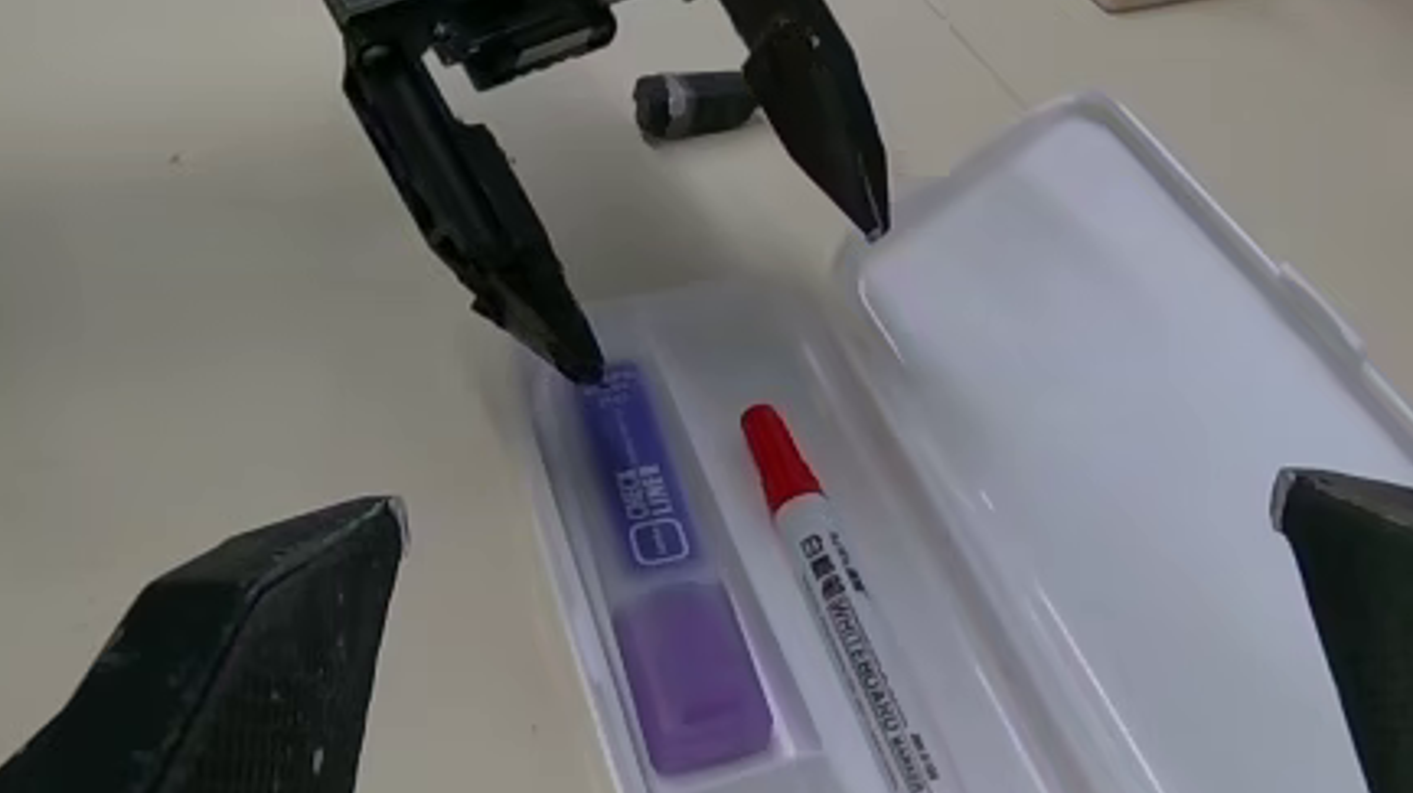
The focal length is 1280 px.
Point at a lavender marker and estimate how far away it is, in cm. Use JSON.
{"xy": [699, 709], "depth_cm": 26.4}
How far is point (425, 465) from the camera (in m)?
0.317
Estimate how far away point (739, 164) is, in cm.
41.1
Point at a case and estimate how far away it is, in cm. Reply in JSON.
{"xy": [1049, 399], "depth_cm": 31.0}
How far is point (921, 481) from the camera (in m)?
0.313
